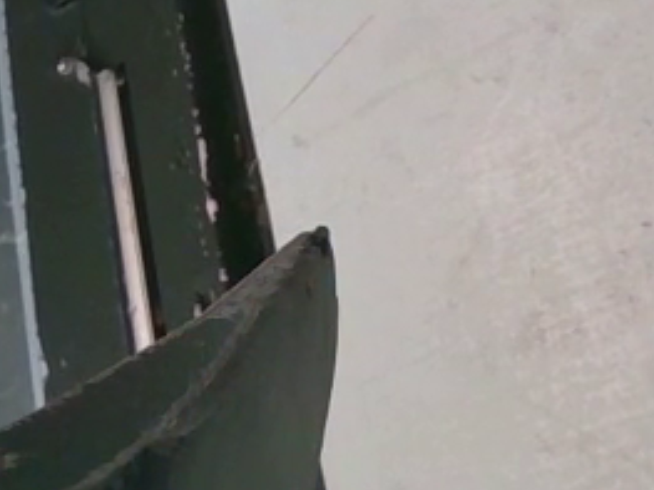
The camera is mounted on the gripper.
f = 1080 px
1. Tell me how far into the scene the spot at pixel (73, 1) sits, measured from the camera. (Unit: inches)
22.0 inches.
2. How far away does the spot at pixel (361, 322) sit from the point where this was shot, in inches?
17.0 inches.
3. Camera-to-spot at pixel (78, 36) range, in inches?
21.8 inches.
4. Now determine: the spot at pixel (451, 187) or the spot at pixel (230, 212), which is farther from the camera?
The spot at pixel (230, 212).
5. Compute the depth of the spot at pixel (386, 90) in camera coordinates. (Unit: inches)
17.1 inches.
